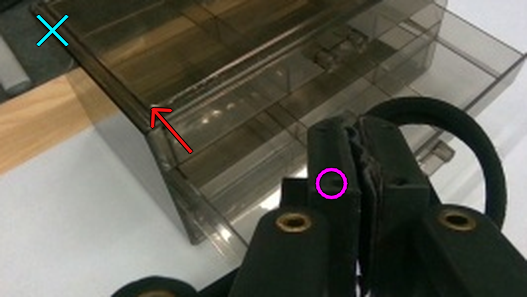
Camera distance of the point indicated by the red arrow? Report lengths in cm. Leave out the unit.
19
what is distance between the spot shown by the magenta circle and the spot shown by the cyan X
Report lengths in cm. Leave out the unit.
21
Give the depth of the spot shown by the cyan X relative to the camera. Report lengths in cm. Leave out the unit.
24
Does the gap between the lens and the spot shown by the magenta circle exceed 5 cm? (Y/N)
Y
